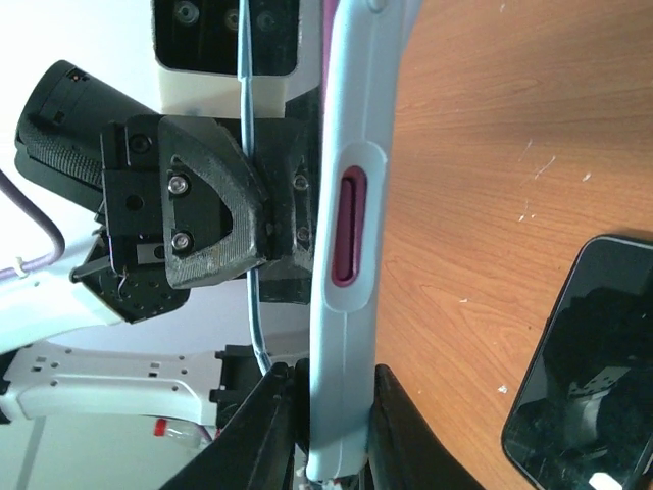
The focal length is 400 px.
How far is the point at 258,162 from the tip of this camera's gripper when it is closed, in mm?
64

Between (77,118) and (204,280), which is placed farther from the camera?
(77,118)

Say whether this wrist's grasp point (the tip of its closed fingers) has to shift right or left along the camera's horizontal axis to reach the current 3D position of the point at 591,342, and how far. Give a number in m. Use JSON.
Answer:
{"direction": "right", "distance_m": 0.146}

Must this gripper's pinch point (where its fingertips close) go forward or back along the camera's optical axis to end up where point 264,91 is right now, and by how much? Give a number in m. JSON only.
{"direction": "forward", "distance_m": 0.023}

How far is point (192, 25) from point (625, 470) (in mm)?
276

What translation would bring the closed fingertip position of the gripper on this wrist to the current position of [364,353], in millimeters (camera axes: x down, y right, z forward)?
(-13, 5, -26)

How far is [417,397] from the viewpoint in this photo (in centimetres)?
35.9

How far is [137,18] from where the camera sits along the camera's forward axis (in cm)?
57.5

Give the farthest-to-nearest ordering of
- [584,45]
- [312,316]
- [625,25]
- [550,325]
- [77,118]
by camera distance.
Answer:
[584,45]
[625,25]
[550,325]
[77,118]
[312,316]

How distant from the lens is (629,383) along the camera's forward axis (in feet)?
0.650

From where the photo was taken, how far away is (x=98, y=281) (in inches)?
10.53

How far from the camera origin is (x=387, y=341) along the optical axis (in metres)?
0.433

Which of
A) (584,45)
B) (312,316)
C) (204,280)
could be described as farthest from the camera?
(584,45)

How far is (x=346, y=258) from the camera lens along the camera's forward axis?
0.067m

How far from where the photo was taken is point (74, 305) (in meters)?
0.285

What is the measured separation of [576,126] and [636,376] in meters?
0.174

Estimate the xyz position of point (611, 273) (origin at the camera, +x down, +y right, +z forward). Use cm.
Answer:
(1.7, 15.9, 22.0)

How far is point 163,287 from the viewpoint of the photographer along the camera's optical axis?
27.1 centimetres

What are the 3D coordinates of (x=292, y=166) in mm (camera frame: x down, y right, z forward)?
(-22, -10, 113)

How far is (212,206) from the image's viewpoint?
150 mm

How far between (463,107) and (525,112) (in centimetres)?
9.6

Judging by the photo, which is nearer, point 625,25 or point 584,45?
point 625,25

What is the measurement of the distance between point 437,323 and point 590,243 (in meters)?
0.158

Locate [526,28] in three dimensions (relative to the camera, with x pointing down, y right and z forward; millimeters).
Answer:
(-197, 184, 361)

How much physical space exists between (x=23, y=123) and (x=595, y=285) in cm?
32.0

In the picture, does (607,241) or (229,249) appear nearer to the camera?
(229,249)

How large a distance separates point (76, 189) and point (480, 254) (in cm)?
29.9
